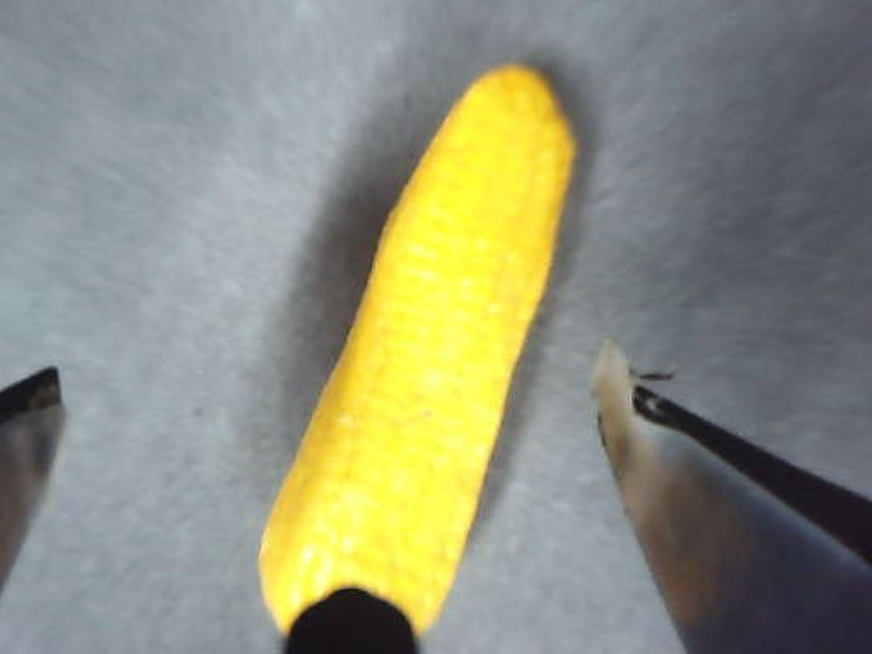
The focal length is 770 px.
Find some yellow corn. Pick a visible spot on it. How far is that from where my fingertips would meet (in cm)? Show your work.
Where the fingertips would meet: pixel (338, 390), depth ≈ 13.4 cm
Yellow corn: pixel (377, 501), depth ≈ 15.8 cm
Ahead = object depth − fingertip depth = 15.8 − 13.4 = 2.4 cm
Right of the fingertips ≈ 0.8 cm
Down from the fingertips ≈ 2.7 cm
Straight-line distance = √(ahead² + right² + down²) = √(2.4² + 0.8² + 2.7²) = 3.7 cm
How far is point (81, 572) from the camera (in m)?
0.203
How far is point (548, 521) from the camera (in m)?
0.191
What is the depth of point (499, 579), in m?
0.191
